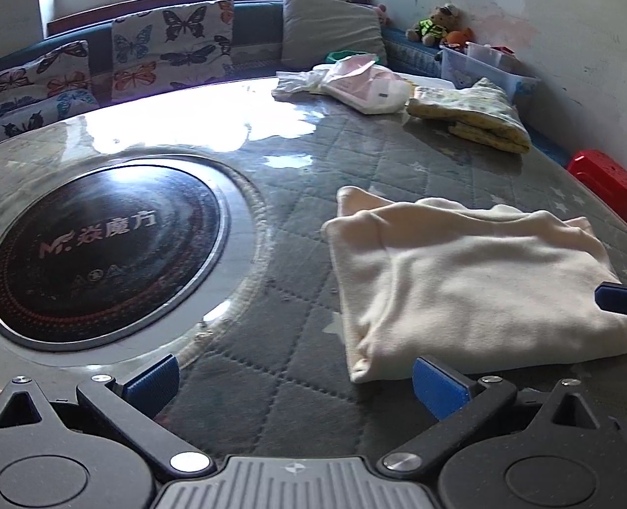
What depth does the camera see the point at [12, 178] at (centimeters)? The camera is 33.7 cm from the point at [12, 178].
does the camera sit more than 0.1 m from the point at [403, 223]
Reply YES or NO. YES
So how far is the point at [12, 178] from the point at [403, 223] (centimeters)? The distance is about 45.6 cm.
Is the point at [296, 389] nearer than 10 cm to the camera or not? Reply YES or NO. NO
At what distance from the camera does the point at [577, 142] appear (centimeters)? Roughly 126.6 cm.
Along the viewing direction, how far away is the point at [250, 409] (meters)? I'd say 0.181 m.
